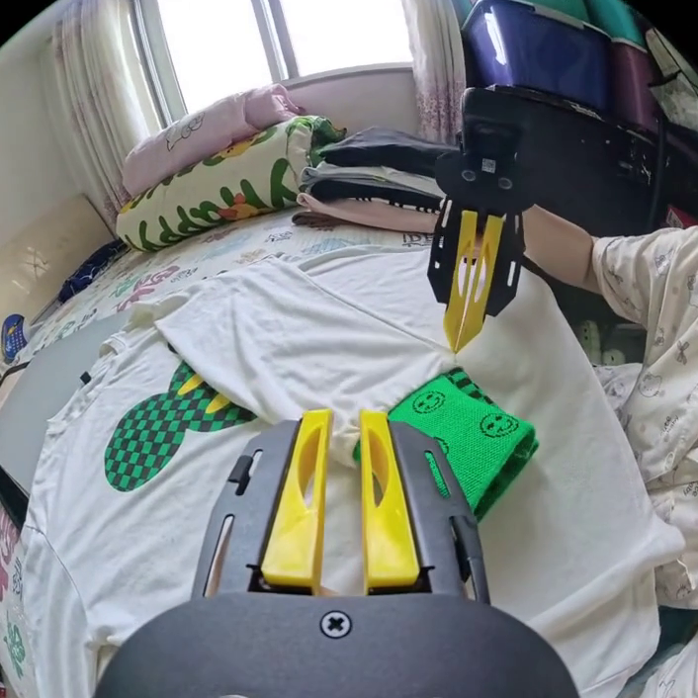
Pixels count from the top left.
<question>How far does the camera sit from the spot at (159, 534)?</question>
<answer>roughly 7.4in</answer>
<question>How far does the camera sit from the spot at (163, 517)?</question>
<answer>roughly 7.9in</answer>
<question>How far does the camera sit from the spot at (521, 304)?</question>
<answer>roughly 13.4in</answer>
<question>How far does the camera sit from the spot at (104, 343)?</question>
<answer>roughly 18.9in</answer>
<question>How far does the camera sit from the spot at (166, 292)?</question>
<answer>roughly 25.3in</answer>
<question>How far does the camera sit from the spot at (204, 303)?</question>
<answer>roughly 19.4in</answer>
